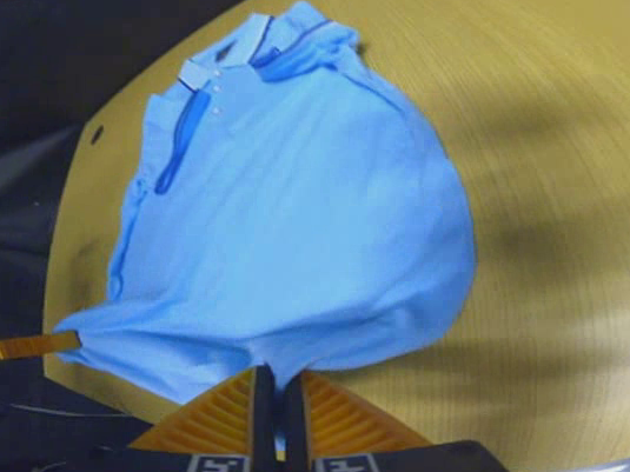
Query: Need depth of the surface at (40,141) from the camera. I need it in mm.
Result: ~563 mm
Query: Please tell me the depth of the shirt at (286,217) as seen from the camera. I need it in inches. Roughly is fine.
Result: ~10 in
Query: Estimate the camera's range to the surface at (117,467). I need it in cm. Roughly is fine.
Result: ~5 cm
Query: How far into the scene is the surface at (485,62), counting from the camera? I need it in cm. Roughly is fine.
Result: ~21 cm
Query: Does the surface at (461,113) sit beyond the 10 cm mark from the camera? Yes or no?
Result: yes
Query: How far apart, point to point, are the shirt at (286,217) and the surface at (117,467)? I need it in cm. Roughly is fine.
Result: ~22 cm
